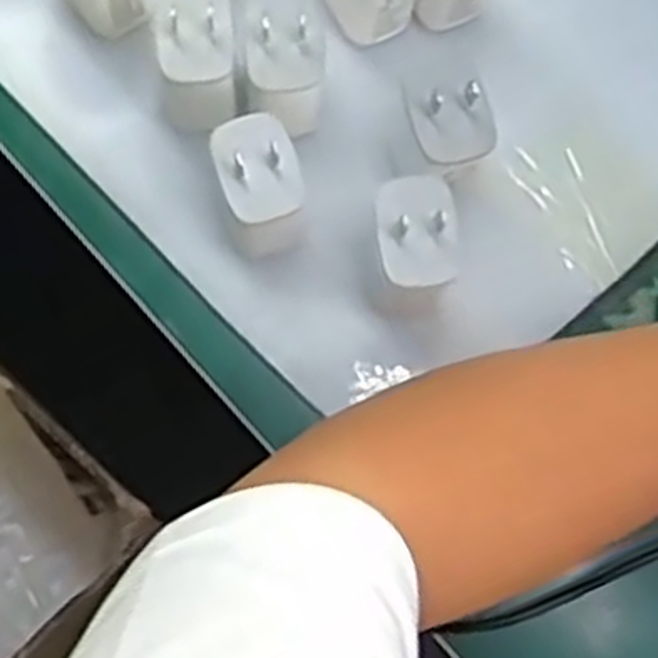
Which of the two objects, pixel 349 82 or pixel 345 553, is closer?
pixel 345 553

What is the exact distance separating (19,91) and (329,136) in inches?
5.08

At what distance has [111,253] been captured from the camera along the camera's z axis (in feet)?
1.42

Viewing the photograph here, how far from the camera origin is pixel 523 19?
45.6 cm

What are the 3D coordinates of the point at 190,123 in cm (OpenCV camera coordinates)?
(-5.6, -8.3, 43.5)

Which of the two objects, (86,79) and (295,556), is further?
(86,79)

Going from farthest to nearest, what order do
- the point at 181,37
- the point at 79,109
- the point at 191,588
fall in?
the point at 79,109 > the point at 181,37 > the point at 191,588

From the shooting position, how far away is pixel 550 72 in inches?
17.67

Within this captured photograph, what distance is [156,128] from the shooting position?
1.432 feet

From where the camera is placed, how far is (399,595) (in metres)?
0.32

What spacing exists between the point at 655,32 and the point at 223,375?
0.23m

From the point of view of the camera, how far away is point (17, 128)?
0.44 meters

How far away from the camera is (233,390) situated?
1.394 ft

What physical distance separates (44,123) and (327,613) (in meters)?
0.24

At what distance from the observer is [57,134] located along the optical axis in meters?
0.44

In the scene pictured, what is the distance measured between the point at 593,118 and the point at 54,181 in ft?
0.72

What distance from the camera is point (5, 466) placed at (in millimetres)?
1061

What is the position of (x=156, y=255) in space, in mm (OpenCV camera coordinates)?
(-68, -29, 429)

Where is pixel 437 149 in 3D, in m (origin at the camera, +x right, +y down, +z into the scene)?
(0.039, -0.064, 0.393)

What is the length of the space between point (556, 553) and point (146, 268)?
191 mm

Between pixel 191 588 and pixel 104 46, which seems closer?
pixel 191 588

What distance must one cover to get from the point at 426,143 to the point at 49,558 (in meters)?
0.77

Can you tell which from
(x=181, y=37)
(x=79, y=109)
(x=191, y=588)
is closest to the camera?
(x=191, y=588)
